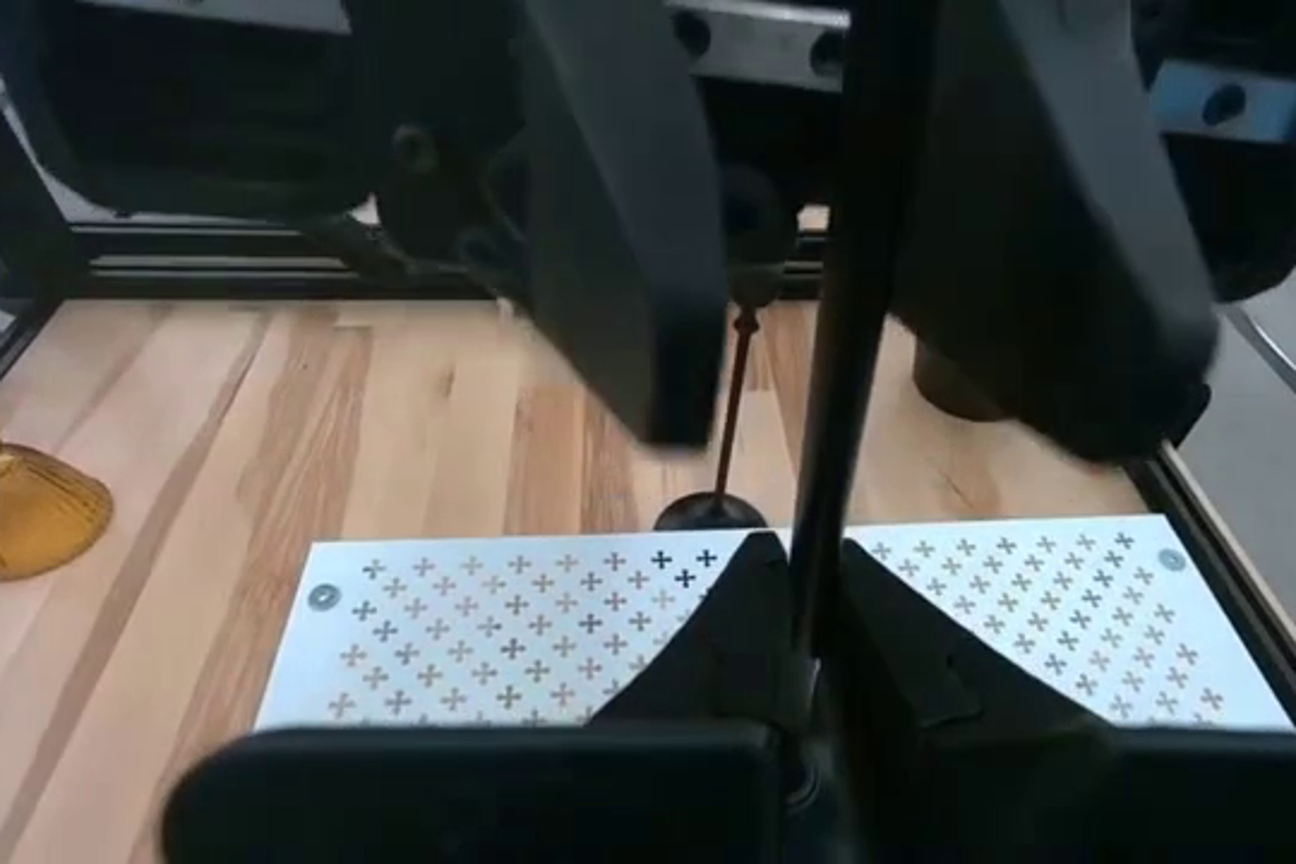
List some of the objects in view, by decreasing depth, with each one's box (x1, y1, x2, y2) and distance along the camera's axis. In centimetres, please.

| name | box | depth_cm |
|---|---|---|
| black stand | [655, 290, 770, 530] | 46.1 |
| white perforated plate | [257, 516, 1291, 730] | 27.4 |

